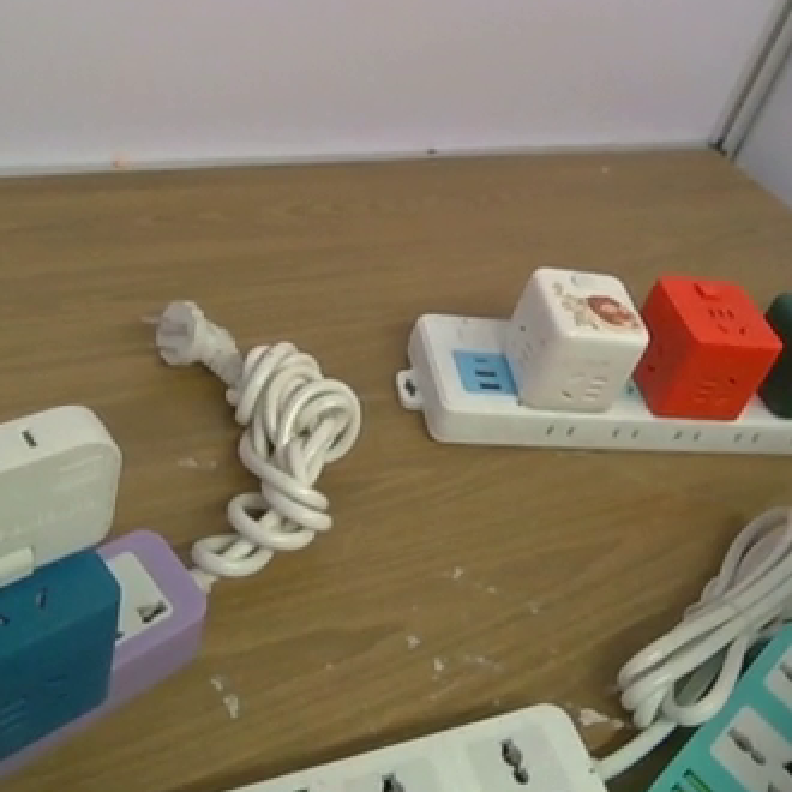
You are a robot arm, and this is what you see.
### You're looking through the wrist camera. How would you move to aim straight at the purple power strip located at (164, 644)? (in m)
0.096 m left, 0.211 m down.

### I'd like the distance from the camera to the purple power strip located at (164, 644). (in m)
0.352 m.

